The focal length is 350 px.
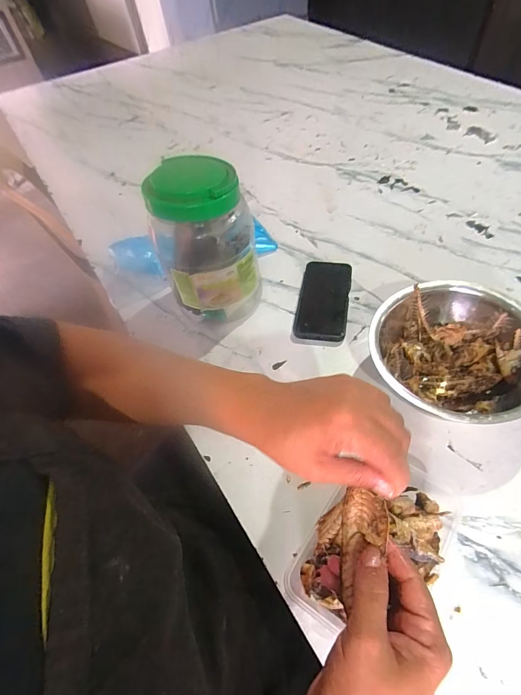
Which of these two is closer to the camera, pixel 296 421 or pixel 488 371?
pixel 296 421

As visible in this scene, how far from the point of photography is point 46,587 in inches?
5.98

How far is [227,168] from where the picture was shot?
1.582ft

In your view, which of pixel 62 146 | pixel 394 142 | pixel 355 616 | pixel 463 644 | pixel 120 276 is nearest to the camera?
pixel 355 616

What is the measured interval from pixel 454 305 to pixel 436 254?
0.185 meters

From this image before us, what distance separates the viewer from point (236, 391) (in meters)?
0.265

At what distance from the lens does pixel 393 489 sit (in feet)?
0.721

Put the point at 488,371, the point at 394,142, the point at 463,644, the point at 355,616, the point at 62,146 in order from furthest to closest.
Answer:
the point at 62,146
the point at 394,142
the point at 488,371
the point at 463,644
the point at 355,616

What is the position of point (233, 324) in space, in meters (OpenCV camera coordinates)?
(-0.038, -0.030, 0.564)

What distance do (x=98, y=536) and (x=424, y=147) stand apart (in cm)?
102.1

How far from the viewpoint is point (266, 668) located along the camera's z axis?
0.316m

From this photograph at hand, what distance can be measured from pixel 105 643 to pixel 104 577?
0.027 meters

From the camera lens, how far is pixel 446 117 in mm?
961

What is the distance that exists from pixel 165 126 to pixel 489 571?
1276 millimetres

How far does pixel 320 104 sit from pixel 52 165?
750 mm

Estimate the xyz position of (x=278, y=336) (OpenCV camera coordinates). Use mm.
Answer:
(31, -12, 542)

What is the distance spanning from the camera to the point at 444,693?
0.873 feet

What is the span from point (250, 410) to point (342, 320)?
328mm

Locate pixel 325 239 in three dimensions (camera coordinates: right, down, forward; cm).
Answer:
(12.9, -19.9, 68.7)

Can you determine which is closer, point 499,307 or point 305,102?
point 499,307

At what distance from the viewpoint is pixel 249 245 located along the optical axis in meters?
0.501

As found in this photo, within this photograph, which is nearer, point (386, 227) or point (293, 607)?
point (293, 607)

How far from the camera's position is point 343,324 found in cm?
53.1
